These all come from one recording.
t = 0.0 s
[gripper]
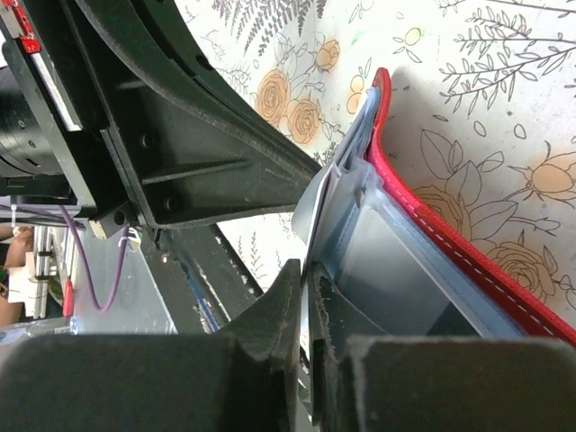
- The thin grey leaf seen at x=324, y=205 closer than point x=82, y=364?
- No
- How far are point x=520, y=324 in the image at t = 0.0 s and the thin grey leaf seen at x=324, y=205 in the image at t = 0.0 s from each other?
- Approximately 2.7 inches
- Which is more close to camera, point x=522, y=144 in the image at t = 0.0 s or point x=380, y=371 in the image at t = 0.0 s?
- Point x=380, y=371 in the image at t = 0.0 s
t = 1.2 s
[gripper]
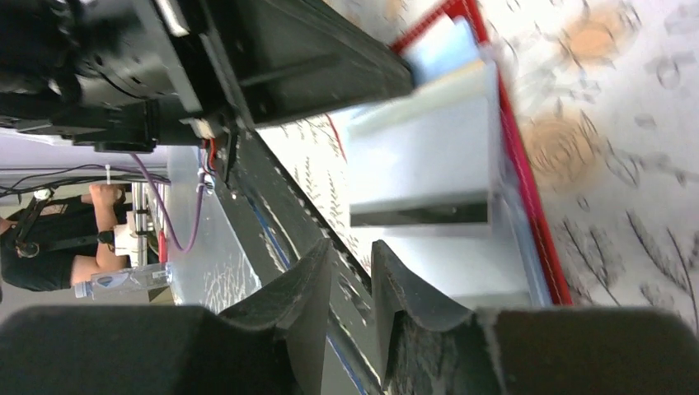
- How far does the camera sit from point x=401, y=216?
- Approximately 6.9 inches
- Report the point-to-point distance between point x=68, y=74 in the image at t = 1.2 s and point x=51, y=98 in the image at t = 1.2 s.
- Approximately 0.9 inches
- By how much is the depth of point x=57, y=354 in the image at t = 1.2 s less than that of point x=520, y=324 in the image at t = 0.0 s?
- 2.8 inches
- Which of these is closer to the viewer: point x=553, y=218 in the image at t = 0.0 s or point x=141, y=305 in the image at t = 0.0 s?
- Point x=553, y=218 in the image at t = 0.0 s
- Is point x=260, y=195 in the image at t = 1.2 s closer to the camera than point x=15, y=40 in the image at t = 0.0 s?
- No
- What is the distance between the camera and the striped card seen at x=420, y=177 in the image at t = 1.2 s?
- Approximately 6.4 inches
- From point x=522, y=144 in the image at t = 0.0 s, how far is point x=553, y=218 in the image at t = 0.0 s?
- Approximately 1.1 inches
